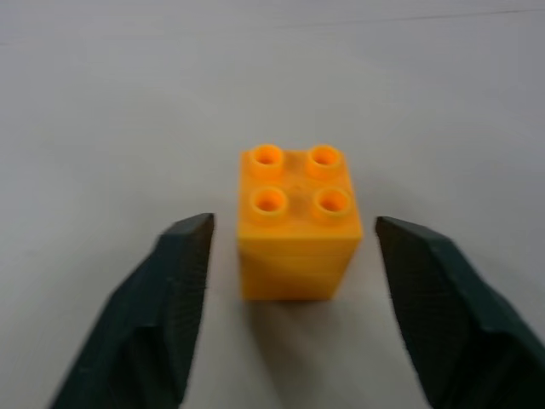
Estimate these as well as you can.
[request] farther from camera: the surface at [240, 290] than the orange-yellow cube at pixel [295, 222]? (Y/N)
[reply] Y
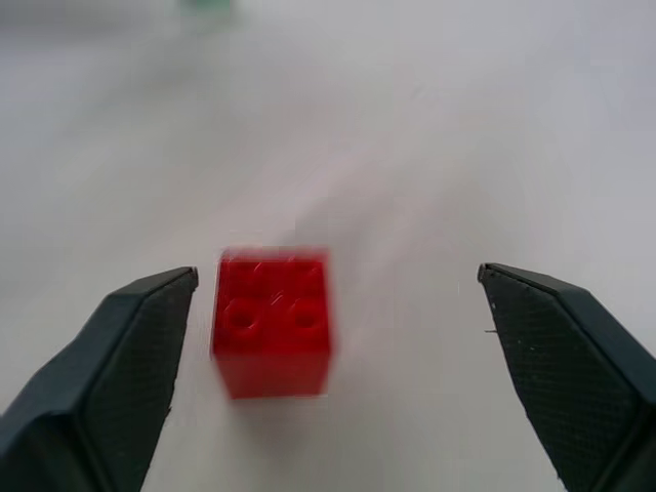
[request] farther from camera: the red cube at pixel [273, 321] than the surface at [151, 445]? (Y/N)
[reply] Y
